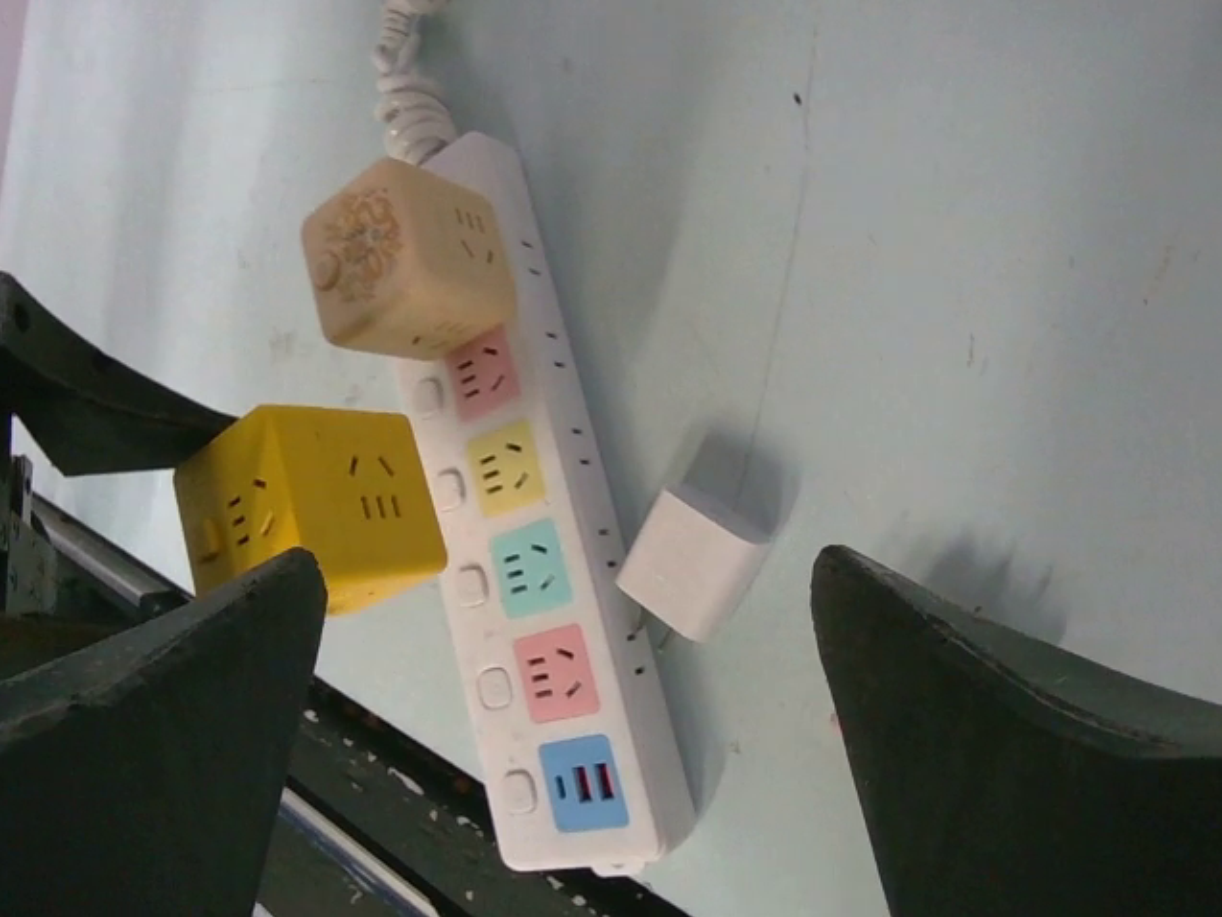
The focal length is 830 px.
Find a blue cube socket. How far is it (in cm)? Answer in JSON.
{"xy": [580, 766], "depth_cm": 31.4}
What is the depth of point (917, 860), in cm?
10.3
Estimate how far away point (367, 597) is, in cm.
26.7
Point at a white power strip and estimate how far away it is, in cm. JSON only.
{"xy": [557, 657], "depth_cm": 32.0}
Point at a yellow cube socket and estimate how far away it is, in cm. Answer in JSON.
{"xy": [304, 478], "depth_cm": 24.8}
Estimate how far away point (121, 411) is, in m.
0.240
